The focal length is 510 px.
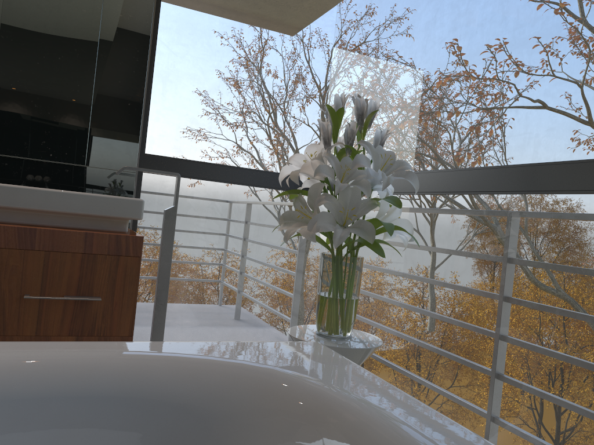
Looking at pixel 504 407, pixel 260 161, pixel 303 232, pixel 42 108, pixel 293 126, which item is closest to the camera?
pixel 303 232

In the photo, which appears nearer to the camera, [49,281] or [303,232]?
[303,232]

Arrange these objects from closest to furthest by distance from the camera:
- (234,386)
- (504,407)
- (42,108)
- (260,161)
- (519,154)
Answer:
(234,386), (42,108), (519,154), (260,161), (504,407)

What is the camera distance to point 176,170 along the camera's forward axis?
101 inches

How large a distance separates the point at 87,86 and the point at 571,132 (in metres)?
2.75

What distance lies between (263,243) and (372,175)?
6.81 meters

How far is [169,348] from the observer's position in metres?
1.21

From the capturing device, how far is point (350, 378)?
113 centimetres

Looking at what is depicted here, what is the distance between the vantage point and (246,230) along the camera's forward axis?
8.56 m

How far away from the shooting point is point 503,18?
12.0 ft

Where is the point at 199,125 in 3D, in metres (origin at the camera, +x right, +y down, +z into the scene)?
(-0.95, -0.90, 5.04)

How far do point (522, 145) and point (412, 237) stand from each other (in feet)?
7.25

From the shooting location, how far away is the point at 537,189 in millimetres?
1531

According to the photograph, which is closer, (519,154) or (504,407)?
(519,154)

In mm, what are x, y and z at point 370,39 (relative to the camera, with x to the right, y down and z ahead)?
(699, -1694, 4899)

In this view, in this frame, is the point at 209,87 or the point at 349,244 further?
the point at 209,87

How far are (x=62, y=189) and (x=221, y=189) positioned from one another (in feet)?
9.28

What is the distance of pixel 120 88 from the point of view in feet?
7.98

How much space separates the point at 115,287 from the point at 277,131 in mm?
17933

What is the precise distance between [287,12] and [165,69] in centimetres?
451

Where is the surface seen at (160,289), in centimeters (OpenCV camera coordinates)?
(-60, 32, 227)

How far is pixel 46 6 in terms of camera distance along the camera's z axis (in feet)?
7.47

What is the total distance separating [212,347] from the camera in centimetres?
125
